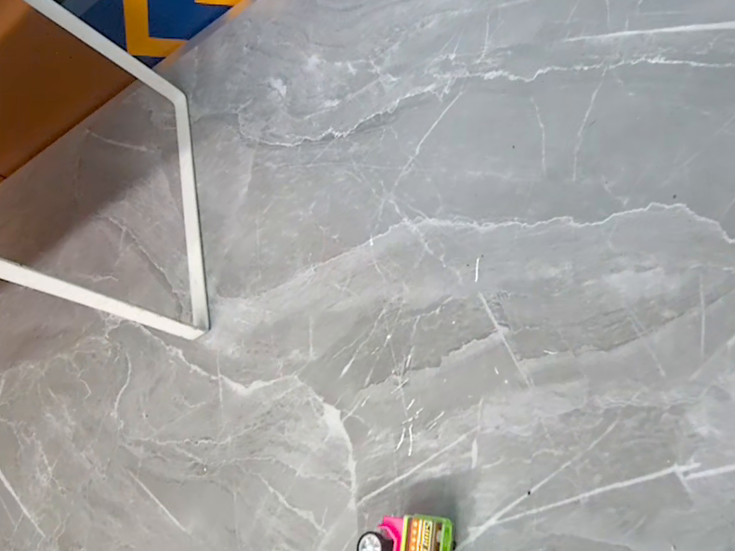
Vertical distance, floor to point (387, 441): 0.0 centimetres.
